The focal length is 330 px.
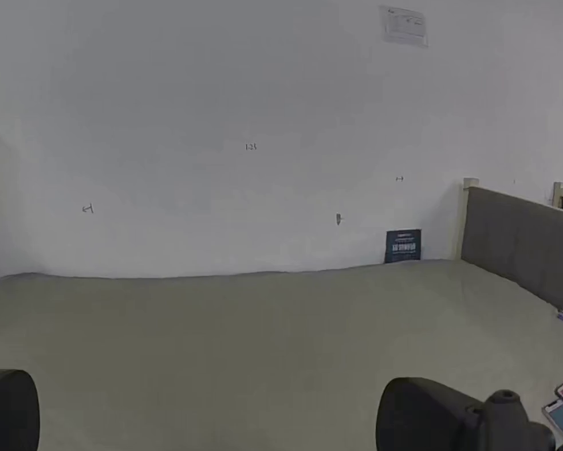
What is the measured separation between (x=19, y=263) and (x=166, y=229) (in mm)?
702

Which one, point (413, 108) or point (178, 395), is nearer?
point (178, 395)

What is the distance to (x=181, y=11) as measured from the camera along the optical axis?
98.0cm

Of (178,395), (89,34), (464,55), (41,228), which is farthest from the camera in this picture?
(464,55)

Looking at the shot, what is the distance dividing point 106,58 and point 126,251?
0.752 metres

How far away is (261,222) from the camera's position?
1.226m

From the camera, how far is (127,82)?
1006mm

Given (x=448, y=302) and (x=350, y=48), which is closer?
(x=448, y=302)

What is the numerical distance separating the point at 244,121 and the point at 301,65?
12.04 inches

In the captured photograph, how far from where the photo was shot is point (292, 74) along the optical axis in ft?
3.673

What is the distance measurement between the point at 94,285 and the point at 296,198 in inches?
32.05

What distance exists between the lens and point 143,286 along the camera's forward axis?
1.031 m

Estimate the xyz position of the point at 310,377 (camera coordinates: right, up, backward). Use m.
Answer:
(0.070, -0.316, -0.636)

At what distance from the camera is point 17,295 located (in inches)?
33.65

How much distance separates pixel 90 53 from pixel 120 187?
532mm

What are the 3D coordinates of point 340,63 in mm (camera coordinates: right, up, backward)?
(246, 608, -1144)

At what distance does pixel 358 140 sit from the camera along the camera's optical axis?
4.028 ft

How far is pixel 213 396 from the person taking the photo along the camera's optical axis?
0.564 meters

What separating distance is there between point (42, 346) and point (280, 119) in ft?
3.462

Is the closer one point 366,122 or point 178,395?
point 178,395

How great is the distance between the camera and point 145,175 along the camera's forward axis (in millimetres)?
1100

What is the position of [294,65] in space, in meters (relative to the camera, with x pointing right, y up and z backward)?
(0.068, 0.584, -1.114)

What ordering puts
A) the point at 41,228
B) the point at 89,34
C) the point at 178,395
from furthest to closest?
1. the point at 41,228
2. the point at 89,34
3. the point at 178,395
